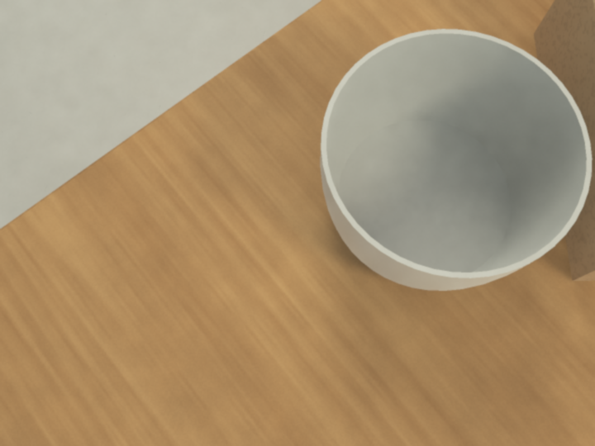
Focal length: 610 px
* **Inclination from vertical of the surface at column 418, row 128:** 90°
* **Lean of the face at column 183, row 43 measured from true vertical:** 90°
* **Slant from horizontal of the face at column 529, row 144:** 80°
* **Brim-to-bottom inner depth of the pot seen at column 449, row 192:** 2.5 in
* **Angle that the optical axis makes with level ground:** 73°
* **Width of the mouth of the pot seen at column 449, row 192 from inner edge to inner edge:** 4.0 in
